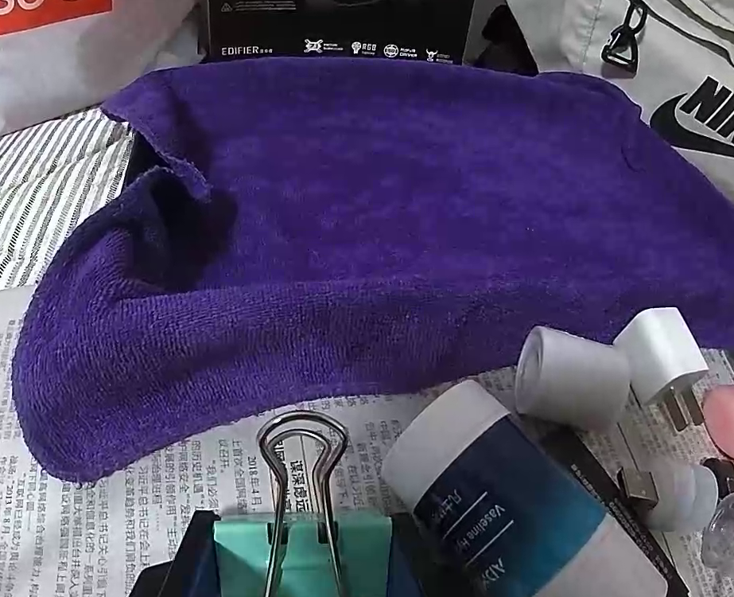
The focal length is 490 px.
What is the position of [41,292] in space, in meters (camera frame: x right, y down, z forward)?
(-0.091, -0.006, 0.116)

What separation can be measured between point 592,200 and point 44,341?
0.271 metres

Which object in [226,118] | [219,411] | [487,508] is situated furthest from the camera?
[226,118]

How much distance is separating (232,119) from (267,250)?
116 millimetres

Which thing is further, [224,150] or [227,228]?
[224,150]

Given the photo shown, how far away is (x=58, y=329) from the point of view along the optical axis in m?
0.109

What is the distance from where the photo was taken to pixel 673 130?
32.7 centimetres

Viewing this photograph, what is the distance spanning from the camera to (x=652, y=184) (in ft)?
0.967

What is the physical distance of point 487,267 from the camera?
19.5 centimetres

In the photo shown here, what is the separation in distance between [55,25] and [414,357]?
0.941ft

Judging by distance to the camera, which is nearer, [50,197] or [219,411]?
[219,411]

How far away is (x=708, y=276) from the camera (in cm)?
23.2

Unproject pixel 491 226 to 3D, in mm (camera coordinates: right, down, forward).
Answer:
(57, -34, 218)

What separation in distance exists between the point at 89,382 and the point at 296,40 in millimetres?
335

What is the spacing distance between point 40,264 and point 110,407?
4.34 inches

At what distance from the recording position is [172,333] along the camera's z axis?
0.114 metres

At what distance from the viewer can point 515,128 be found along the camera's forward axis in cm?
30.8

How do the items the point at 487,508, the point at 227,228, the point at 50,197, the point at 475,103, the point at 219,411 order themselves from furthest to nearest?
1. the point at 475,103
2. the point at 50,197
3. the point at 227,228
4. the point at 219,411
5. the point at 487,508

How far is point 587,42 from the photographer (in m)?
0.324

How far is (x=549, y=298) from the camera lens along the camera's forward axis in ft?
0.479

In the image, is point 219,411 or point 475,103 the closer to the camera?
point 219,411

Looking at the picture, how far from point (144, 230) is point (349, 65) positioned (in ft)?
0.623

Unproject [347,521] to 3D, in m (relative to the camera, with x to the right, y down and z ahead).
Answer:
(-0.003, 0.048, 0.098)
